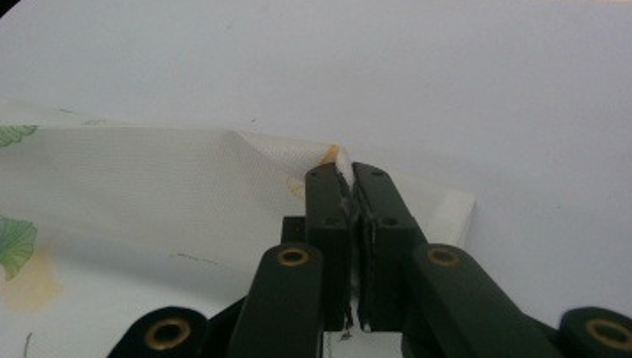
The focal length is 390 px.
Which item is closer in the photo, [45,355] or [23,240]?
[45,355]

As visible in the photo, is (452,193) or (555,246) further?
(452,193)

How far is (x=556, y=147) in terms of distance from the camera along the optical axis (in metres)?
0.179

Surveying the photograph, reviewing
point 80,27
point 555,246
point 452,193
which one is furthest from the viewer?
point 80,27

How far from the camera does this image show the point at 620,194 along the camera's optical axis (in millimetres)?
162

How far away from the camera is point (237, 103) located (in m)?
0.235

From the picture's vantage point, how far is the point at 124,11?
12.59 inches

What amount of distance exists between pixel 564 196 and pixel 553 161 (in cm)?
1.8

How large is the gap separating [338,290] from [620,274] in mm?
128

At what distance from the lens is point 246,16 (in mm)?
280

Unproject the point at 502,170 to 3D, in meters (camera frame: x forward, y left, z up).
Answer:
(0.177, -0.086, 0.004)

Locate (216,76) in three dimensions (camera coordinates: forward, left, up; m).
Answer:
(0.252, 0.066, 0.068)

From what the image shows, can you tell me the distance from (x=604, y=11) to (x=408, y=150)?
0.145 meters

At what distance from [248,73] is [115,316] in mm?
158

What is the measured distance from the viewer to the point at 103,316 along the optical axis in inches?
7.14

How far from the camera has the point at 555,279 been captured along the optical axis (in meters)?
0.150

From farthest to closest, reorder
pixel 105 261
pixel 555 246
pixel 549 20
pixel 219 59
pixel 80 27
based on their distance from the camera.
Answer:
pixel 80 27, pixel 219 59, pixel 549 20, pixel 105 261, pixel 555 246

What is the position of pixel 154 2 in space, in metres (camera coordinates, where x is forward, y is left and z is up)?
(0.317, 0.136, 0.149)

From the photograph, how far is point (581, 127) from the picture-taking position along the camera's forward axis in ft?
0.594

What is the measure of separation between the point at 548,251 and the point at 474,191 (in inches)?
1.49

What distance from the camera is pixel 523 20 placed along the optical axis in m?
0.225

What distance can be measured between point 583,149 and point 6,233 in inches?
12.25

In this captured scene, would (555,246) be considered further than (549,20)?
No
